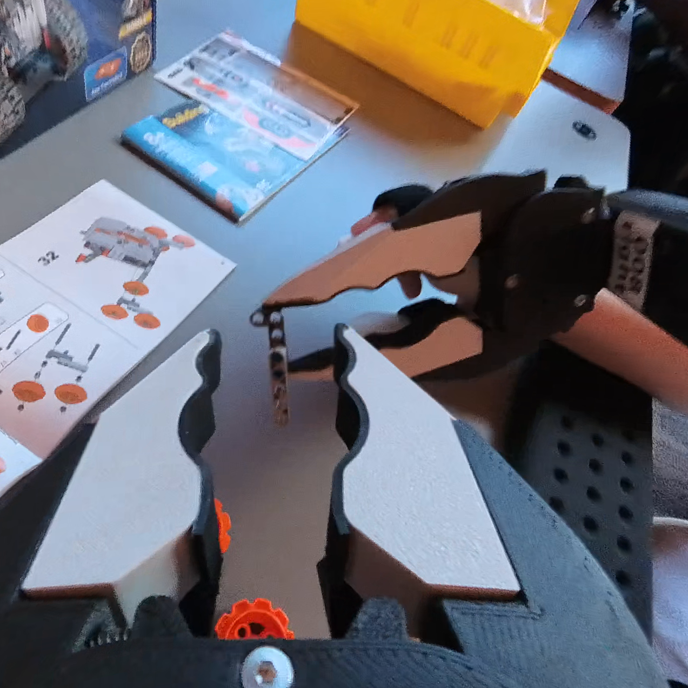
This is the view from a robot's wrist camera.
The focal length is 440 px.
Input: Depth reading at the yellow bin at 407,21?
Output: About 502 mm.
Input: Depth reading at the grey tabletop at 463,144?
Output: About 528 mm.
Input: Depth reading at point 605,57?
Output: About 833 mm.
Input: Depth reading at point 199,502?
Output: About 71 mm.
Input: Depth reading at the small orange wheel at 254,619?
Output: About 198 mm.
